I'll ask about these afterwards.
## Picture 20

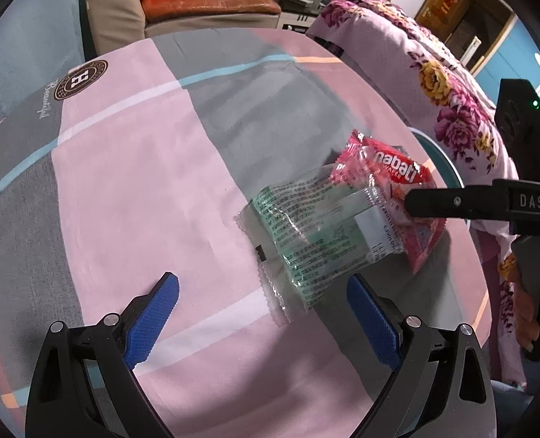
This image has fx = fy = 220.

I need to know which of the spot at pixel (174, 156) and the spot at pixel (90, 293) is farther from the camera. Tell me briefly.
The spot at pixel (174, 156) is the more distant one.
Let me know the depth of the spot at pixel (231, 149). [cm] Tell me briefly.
It's 15.3 cm away.
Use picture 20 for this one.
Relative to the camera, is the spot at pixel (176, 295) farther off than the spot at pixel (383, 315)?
Yes.
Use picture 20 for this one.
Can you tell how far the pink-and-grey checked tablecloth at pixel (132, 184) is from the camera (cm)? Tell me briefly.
That's 12.6 cm.
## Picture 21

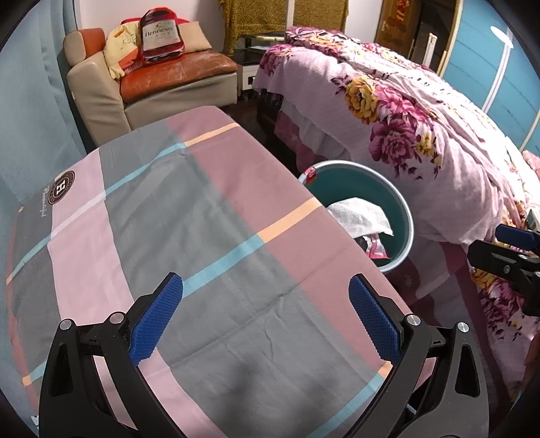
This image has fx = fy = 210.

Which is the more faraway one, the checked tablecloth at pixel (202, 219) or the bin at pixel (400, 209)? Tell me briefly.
the bin
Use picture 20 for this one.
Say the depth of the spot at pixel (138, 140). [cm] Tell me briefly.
Approximately 13.8 cm.
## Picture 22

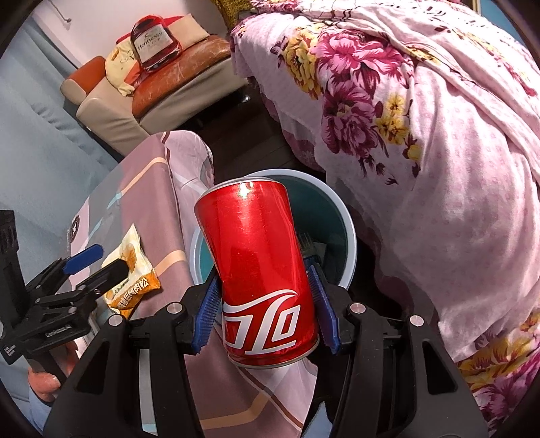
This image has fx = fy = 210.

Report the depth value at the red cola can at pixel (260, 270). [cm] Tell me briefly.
Looks like 9.1 cm.
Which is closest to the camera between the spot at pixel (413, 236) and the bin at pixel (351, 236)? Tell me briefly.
Should be the spot at pixel (413, 236).
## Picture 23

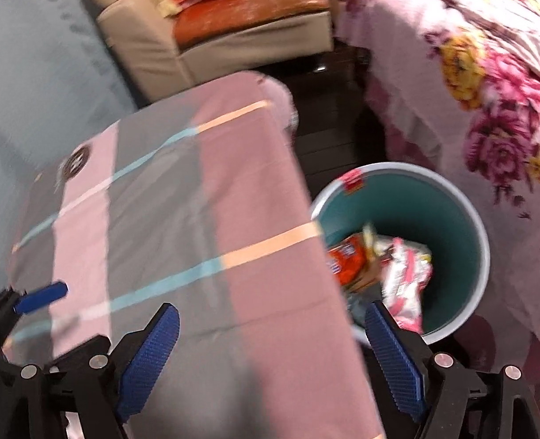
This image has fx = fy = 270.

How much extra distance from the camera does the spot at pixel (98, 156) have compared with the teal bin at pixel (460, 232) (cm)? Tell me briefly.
I'd say 12.1 cm.
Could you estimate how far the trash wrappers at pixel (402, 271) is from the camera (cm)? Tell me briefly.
The trash wrappers at pixel (402, 271) sits about 27.9 cm away.
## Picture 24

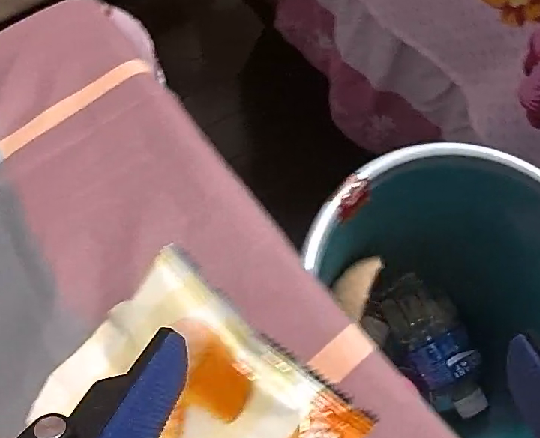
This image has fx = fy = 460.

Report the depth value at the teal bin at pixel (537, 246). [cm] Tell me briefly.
That's 32.5 cm.
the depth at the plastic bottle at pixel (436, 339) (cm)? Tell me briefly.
Around 40.0 cm.
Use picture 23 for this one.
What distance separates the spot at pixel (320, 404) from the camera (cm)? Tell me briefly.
Close to 18.5 cm.
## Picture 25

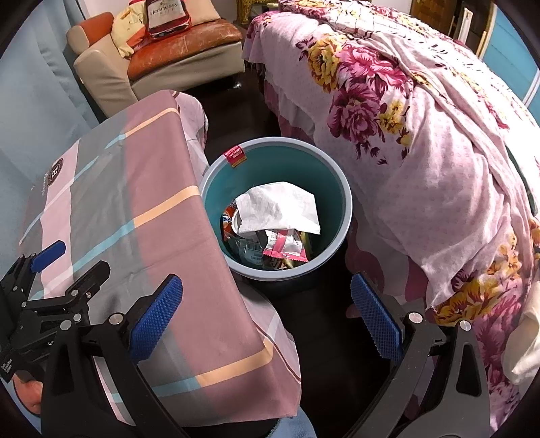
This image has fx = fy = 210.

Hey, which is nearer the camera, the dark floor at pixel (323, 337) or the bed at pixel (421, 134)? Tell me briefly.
The nearer one is the bed.
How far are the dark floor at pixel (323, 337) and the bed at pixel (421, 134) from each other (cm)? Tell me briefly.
Looks like 65.2 cm.
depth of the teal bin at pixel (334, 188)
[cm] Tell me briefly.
32.4 cm or so.
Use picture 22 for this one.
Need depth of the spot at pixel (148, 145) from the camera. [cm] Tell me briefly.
Around 38.6 cm.
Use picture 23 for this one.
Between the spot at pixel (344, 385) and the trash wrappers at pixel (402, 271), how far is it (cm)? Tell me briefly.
Approximately 14.8 cm.
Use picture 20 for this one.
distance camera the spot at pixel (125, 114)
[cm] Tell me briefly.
I'd estimate 14.4 cm.
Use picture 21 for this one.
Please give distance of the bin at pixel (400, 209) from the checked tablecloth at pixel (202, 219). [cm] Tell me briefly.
Straight line: 35.7 cm.
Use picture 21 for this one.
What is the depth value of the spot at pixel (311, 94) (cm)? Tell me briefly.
The depth is 51.1 cm.
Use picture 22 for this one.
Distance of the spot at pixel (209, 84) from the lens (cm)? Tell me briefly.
Its depth is about 90.6 cm.
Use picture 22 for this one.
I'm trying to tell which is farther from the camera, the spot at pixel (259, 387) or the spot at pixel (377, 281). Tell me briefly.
The spot at pixel (377, 281) is further.
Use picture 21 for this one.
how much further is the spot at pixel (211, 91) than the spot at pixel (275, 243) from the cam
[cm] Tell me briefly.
That's about 72.9 cm.
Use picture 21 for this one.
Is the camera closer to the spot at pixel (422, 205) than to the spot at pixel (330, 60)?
Yes.
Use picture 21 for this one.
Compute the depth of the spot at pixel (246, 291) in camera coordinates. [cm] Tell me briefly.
I'd say 19.7 cm.
